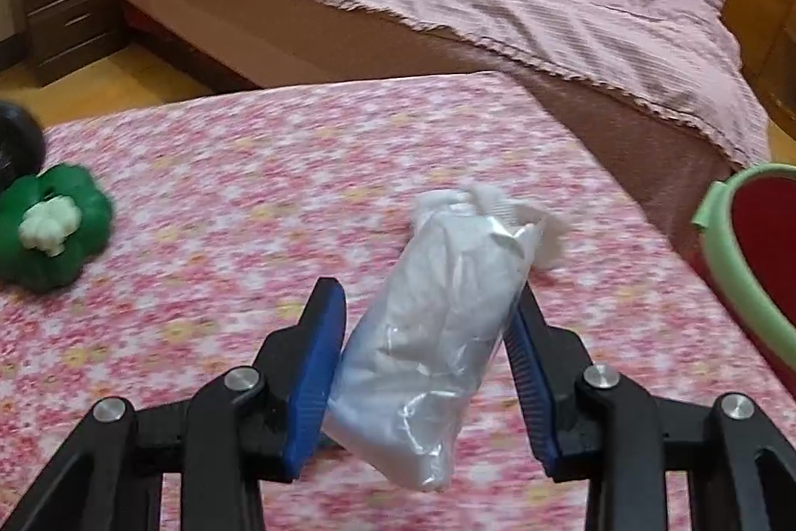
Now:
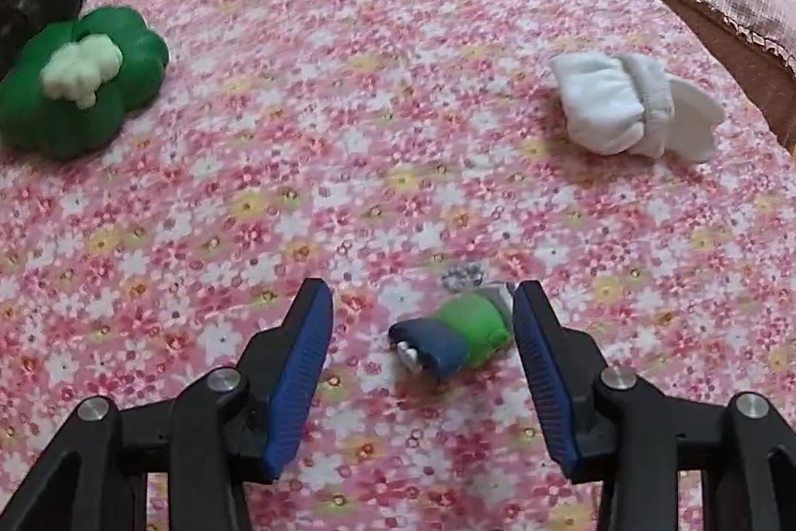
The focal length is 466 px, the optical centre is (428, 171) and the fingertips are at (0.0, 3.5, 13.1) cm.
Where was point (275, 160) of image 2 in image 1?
[196, 297]
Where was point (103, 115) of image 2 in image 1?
[68, 259]
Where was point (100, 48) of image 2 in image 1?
[63, 209]
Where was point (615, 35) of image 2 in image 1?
[490, 157]
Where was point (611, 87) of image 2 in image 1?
[456, 220]
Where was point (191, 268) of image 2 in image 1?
[139, 376]
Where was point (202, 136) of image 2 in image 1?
[143, 278]
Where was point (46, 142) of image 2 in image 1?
[26, 277]
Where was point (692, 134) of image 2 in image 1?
[541, 245]
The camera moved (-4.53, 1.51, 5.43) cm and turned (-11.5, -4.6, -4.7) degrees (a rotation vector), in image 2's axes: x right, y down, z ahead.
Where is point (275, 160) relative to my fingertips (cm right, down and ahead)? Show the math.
Same point in image 1: (196, 297)
Lens distortion: too large to triangulate
Depth by eye ≈ 17.4 cm
Right of the camera ≈ -5.9 cm
Down from the camera ≈ -0.4 cm
Offset = (right, down, depth) − fingertips = (-5.9, -0.4, 17.4) − (0.0, 3.5, 13.1) = (-5.9, -3.9, 4.3) cm
Would the fingertips close on that exact spot? no
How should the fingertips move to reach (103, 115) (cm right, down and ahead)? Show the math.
Same point in image 1: (68, 259)
Lens distortion: too large to triangulate
Depth by eye ≈ 15.8 cm
Right of the camera ≈ -13.5 cm
Down from the camera ≈ -2.3 cm
Offset = (right, down, depth) − fingertips = (-13.5, -2.3, 15.8) − (0.0, 3.5, 13.1) = (-13.5, -5.8, 2.7) cm
Would the fingertips close on that exact spot? no
